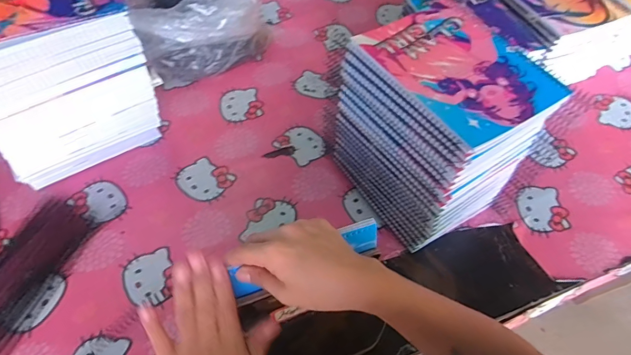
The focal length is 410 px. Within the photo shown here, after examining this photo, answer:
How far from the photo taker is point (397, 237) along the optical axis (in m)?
0.58

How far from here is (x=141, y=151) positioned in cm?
68.9

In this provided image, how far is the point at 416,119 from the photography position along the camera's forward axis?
1.459ft

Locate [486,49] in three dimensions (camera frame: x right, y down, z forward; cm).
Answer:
(19.3, -14.4, 47.3)

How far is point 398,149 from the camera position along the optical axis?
493 millimetres

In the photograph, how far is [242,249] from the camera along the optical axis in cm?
38.6

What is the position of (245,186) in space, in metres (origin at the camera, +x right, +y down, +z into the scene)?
(-0.108, 0.015, 0.646)

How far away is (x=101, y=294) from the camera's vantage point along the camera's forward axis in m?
0.55

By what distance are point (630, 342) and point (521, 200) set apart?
49.42 inches

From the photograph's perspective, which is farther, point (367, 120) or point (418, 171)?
point (367, 120)

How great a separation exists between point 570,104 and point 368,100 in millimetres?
224

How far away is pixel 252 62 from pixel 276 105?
0.416 ft

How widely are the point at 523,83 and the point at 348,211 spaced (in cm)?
28.8

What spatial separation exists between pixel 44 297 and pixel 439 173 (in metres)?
0.52

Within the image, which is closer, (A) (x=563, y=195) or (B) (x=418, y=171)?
(B) (x=418, y=171)

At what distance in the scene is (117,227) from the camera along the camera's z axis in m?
0.60

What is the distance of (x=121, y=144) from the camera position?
0.67 metres

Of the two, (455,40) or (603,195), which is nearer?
(455,40)

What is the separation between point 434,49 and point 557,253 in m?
0.35

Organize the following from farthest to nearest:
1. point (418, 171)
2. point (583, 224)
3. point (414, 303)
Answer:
point (583, 224)
point (418, 171)
point (414, 303)

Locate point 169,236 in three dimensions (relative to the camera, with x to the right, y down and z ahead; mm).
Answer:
(-208, 85, 593)

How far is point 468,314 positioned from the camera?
16.03 inches

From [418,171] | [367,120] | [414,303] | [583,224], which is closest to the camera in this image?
[414,303]
